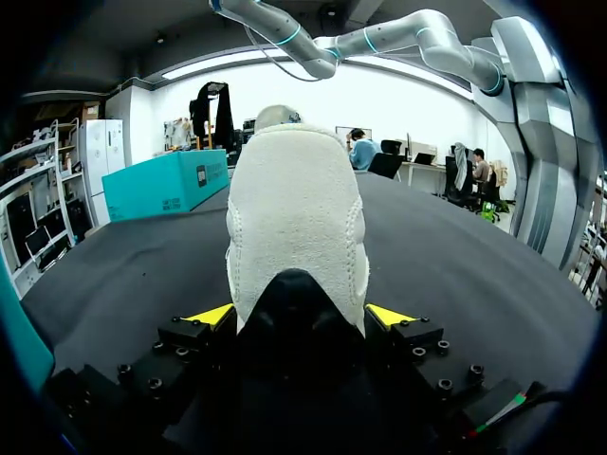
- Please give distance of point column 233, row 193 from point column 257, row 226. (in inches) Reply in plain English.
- The actual distance between point column 233, row 193 and point column 257, row 226 is close to 0.8 inches.
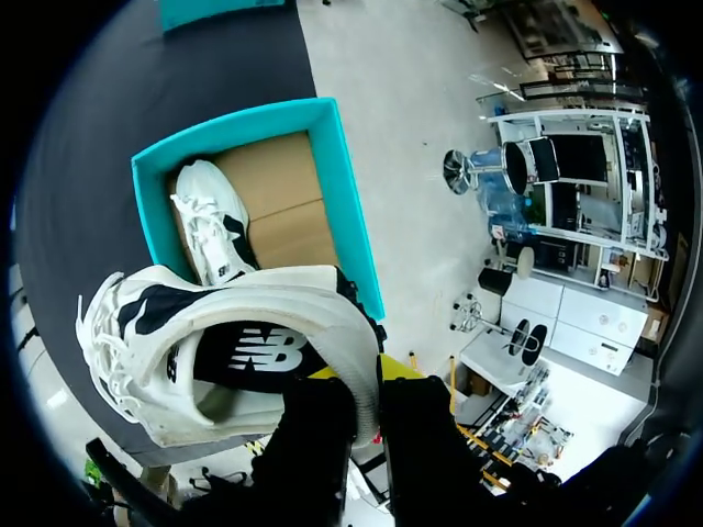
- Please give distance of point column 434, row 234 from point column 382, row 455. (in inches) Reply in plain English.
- The actual distance between point column 434, row 234 and point column 382, row 455 is close to 96.2 inches.
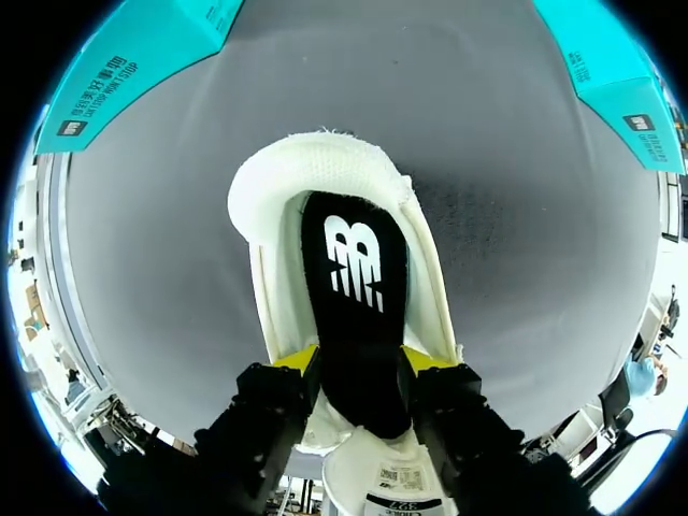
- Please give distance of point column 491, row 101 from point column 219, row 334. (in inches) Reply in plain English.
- The actual distance between point column 491, row 101 and point column 219, row 334 is close to 13.0 inches.
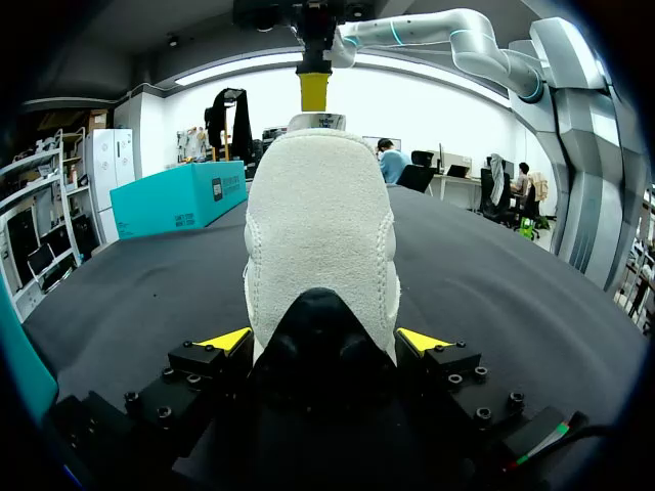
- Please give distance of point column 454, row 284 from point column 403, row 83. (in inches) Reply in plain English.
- The actual distance between point column 454, row 284 and point column 403, row 83 is close to 145.7 inches.
